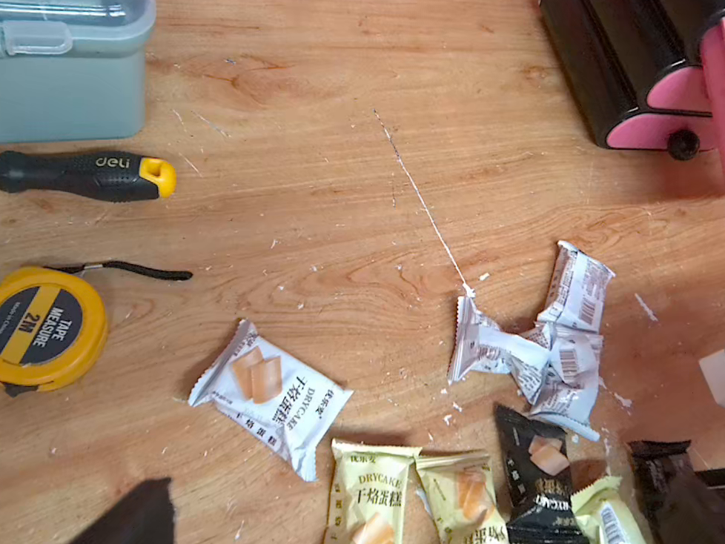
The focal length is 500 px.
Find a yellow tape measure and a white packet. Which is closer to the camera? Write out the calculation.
Yellow tape measure: at (31, 346), depth ~ 26.0 cm
White packet: at (288, 410), depth ~ 28.8 cm
Compare the depths: 26.0 < 28.8
Answer: yellow tape measure
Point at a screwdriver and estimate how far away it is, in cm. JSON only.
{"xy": [110, 176], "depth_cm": 31.4}
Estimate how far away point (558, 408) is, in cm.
34.9
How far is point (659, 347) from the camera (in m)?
0.426
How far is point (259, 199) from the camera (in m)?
0.365
